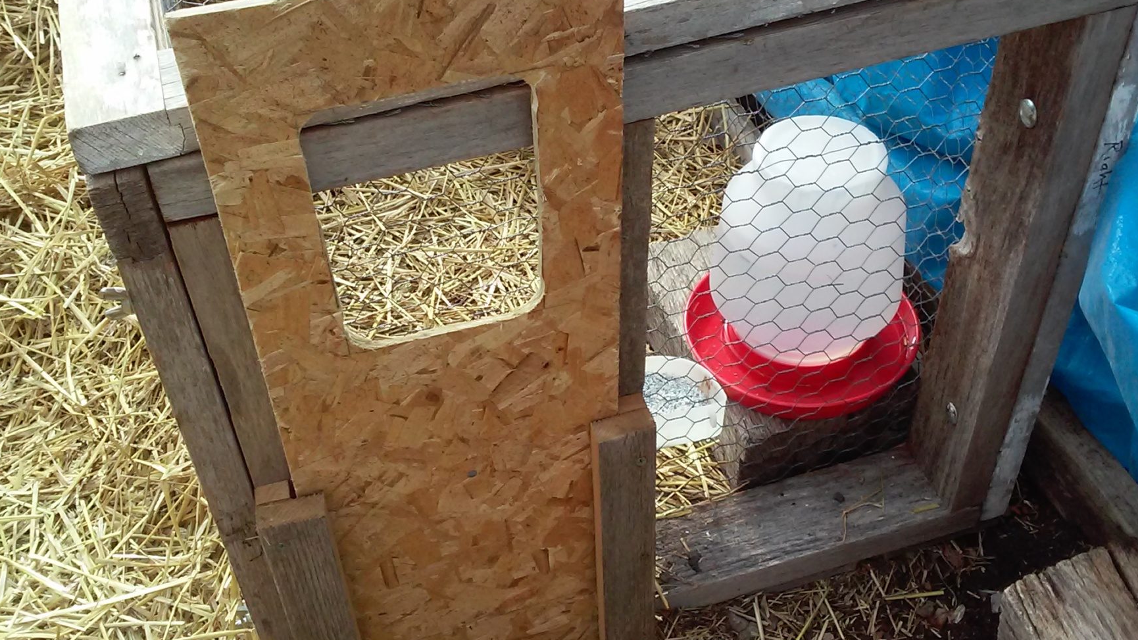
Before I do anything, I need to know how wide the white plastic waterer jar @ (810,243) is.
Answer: 0.6 ft.
